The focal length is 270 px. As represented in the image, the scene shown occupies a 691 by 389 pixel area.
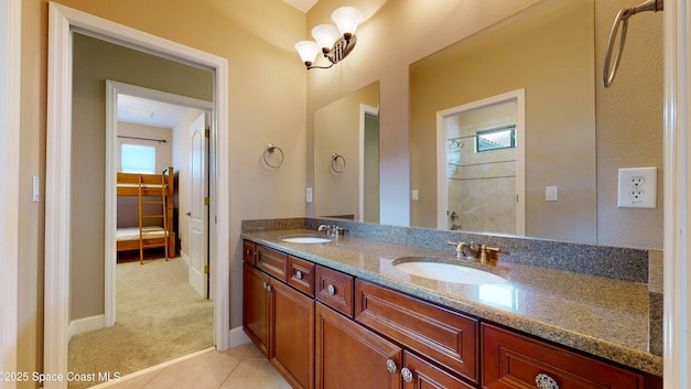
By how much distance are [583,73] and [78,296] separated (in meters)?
3.62

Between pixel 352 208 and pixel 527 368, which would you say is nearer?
pixel 527 368

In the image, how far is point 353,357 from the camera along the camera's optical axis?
3.57 ft

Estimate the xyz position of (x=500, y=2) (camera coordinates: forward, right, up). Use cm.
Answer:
(122, 70, 87)

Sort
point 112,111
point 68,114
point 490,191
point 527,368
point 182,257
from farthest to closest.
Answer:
1. point 182,257
2. point 112,111
3. point 68,114
4. point 490,191
5. point 527,368

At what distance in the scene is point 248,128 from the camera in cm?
215

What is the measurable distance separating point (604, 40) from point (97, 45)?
357cm

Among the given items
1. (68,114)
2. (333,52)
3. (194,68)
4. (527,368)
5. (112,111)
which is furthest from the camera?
(194,68)

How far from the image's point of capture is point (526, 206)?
3.79 feet

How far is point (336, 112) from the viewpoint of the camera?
221cm

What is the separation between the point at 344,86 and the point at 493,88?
3.77 ft

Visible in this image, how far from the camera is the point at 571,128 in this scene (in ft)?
3.41

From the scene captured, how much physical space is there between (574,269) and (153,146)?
7.27m

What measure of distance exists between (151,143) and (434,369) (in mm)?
7061

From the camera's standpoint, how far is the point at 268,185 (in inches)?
89.4

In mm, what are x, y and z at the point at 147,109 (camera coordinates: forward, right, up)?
(4759, -3477, 1487)

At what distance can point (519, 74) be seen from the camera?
1183mm

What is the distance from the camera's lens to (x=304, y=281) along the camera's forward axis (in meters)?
1.38

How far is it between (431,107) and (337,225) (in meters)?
1.09

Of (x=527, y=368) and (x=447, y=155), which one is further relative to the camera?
(x=447, y=155)

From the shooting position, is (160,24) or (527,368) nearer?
(527,368)

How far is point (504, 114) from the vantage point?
4.03ft

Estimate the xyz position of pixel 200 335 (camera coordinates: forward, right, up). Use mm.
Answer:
(2209, -1191, -1153)
